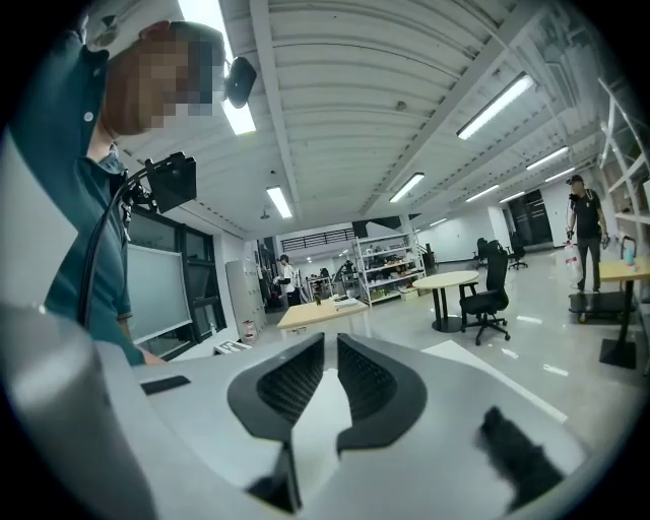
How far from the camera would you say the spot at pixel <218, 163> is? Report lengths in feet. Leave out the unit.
5.3
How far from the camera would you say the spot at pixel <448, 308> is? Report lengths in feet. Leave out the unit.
8.1
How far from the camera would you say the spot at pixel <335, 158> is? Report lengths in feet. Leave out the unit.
7.1
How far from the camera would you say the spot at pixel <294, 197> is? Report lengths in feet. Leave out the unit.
8.9
